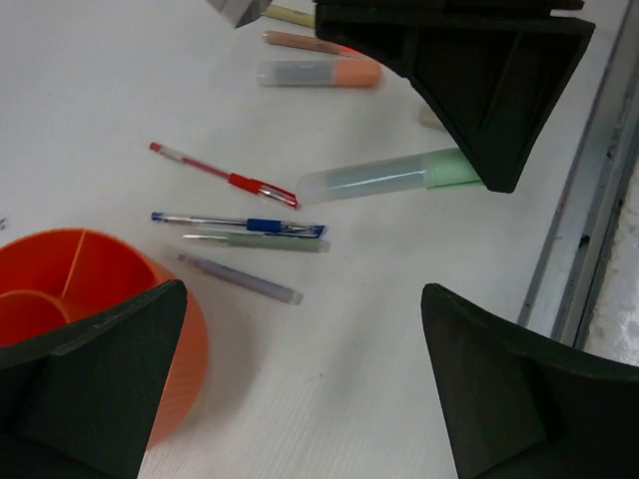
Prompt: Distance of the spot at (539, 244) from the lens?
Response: 0.324 m

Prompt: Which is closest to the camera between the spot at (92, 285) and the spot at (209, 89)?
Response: The spot at (92, 285)

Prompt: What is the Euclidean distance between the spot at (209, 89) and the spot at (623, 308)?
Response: 0.407 m

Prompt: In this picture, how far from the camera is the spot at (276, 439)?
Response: 0.284 m

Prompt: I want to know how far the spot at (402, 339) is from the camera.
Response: 0.303 m

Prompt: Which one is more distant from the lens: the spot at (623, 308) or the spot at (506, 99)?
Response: The spot at (623, 308)

